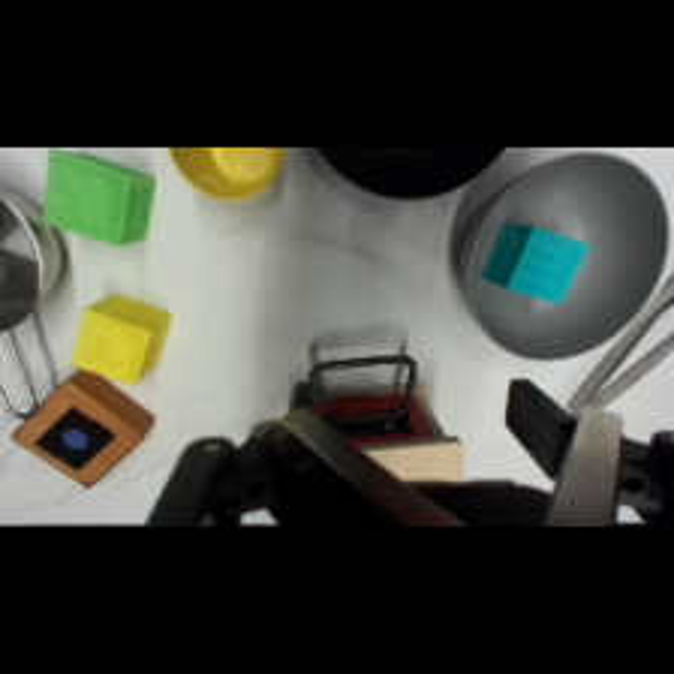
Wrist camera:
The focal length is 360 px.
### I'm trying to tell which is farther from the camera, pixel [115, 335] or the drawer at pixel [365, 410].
the drawer at pixel [365, 410]

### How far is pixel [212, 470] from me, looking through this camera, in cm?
9.2 cm

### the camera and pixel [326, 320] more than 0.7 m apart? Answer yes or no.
no

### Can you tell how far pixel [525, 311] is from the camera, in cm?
39.0 cm

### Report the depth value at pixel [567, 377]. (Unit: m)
0.430 m

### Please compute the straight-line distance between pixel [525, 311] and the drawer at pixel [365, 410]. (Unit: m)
0.201 m

